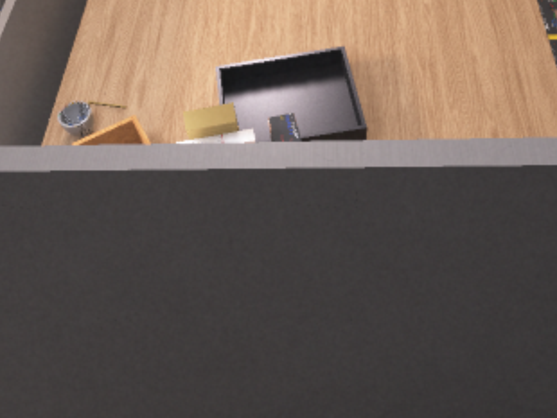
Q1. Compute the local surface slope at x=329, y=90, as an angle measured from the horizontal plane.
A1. 0 degrees

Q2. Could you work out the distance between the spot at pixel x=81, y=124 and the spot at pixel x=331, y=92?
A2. 18.2 in

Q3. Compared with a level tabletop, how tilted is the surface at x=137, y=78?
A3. 0 degrees

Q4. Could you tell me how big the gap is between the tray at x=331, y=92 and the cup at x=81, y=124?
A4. 9.4 in

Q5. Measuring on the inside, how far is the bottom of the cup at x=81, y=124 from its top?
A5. 1.6 in

